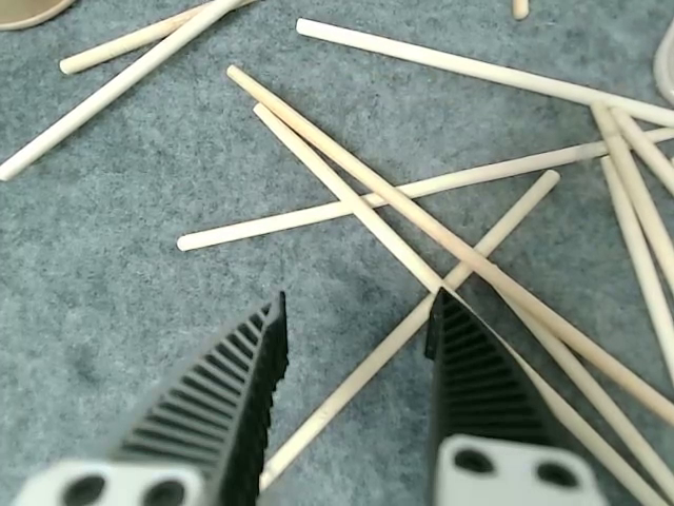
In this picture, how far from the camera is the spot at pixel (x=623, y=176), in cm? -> Looks like 15.9 cm.
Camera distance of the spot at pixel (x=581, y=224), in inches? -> It's about 6.3 in away.
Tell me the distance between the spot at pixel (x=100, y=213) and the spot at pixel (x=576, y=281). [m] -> About 0.164 m apart.
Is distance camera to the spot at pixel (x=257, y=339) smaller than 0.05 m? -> No
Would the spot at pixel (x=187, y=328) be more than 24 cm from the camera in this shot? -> No
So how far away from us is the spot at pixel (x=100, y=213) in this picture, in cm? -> Close to 16.9 cm.
